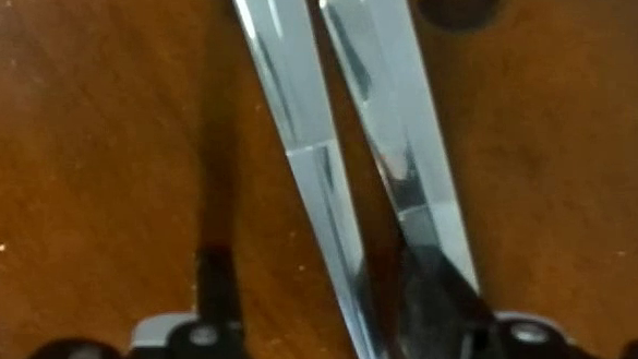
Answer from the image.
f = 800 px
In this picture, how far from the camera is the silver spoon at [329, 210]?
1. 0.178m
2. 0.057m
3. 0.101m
1. 0.178m
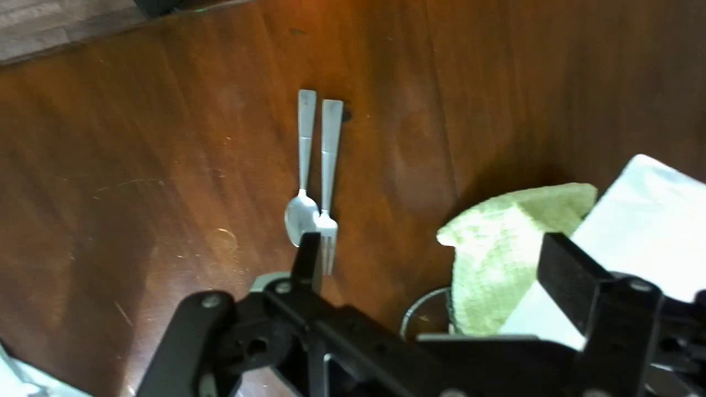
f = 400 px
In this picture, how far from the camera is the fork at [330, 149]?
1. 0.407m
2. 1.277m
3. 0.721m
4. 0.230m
1. 0.407m
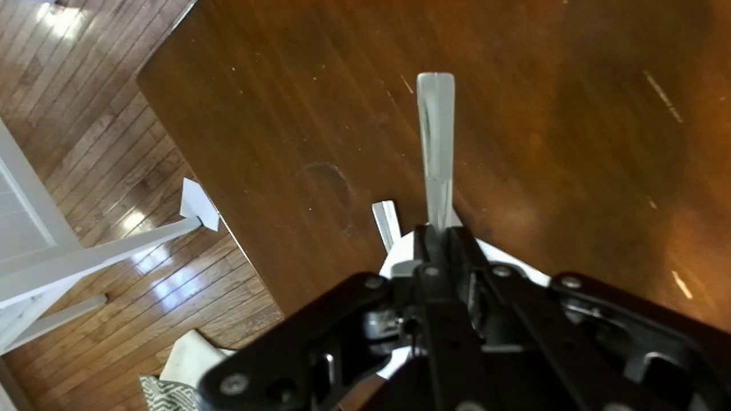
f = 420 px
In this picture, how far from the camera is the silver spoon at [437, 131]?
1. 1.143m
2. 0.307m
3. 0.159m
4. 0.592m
3. 0.159m
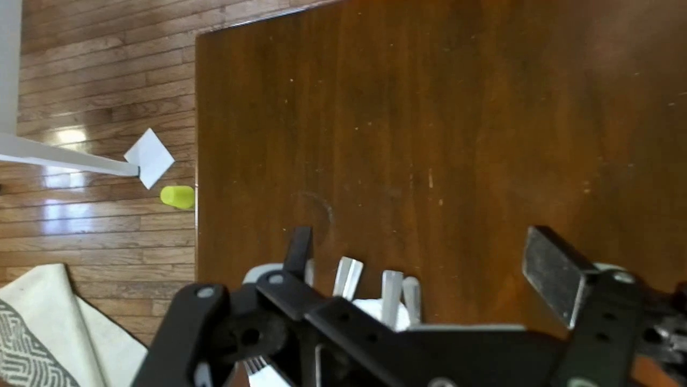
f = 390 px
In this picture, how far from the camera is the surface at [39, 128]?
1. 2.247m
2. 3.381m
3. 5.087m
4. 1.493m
4. 1.493m
